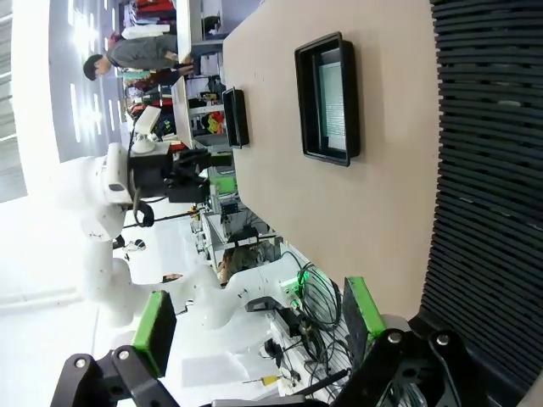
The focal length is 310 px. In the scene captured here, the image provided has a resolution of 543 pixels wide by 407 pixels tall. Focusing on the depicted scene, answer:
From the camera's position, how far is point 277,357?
129.2 cm

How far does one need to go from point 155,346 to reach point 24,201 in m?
4.51

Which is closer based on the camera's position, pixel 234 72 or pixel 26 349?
pixel 234 72

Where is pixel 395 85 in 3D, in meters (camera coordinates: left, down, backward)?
(-0.149, -0.152, -0.331)

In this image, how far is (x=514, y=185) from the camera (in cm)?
19.9

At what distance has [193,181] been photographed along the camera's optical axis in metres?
0.47

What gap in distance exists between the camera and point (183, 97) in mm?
2262

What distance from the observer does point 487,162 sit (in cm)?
22.4

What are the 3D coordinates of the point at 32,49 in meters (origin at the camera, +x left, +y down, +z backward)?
(3.123, -2.108, -2.710)

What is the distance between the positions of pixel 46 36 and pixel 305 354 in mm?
4529

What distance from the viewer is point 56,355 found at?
9.143 feet

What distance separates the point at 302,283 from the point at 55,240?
3.95 m

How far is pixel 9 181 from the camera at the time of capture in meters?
3.04

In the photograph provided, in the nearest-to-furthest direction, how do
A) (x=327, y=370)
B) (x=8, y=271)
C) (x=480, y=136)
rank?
1. (x=480, y=136)
2. (x=327, y=370)
3. (x=8, y=271)

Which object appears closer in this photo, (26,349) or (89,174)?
(89,174)

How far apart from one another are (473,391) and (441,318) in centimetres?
27.9

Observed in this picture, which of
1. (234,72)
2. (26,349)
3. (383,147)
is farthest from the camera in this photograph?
(26,349)

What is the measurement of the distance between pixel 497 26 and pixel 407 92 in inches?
5.93

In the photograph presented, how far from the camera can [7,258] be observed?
10.573ft

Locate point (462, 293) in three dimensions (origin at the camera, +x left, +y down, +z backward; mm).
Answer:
(-199, 86, -272)

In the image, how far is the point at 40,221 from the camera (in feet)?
10.99

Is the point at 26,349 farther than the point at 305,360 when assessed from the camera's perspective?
Yes

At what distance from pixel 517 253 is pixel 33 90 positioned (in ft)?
14.90
